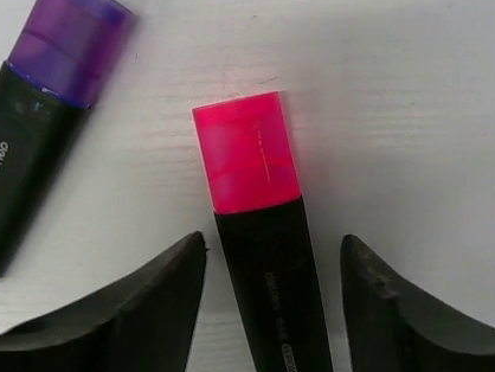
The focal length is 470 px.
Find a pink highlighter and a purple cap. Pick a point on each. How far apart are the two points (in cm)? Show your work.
Pink highlighter: at (256, 191), depth ~ 13.4 cm
Purple cap: at (66, 49), depth ~ 13.1 cm
Gap in the image plane ~ 6.7 cm
Depth gap = 13.4 - 13.1 = 0.3 cm
Straight-line distance = sqrt(gap in the image plane**2 + depth gap**2) = sqrt(6.7**2 + 0.3**2) = 6.7 cm
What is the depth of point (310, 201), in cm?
15.0
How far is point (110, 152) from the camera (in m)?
0.150
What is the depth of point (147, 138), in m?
0.148
